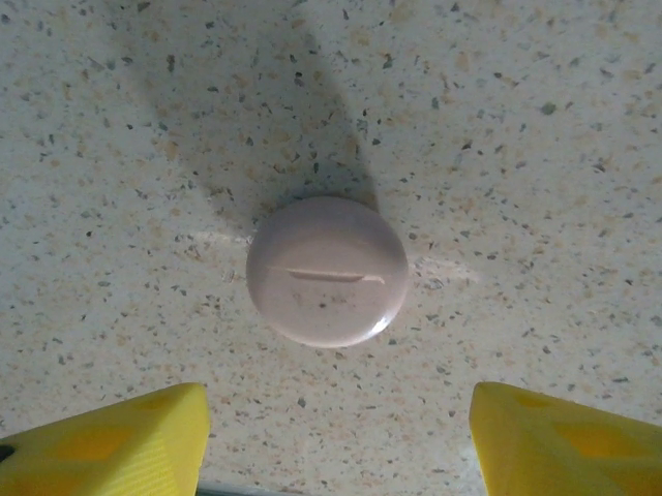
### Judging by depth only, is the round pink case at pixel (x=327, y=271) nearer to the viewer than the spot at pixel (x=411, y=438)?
Yes

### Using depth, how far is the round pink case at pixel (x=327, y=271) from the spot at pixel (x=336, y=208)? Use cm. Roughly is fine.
2 centimetres

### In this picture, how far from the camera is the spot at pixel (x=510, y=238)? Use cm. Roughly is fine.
13 centimetres

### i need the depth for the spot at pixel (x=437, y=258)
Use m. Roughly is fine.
0.13 metres

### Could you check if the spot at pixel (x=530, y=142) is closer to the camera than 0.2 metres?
Yes

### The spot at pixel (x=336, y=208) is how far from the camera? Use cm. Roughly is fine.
12 centimetres

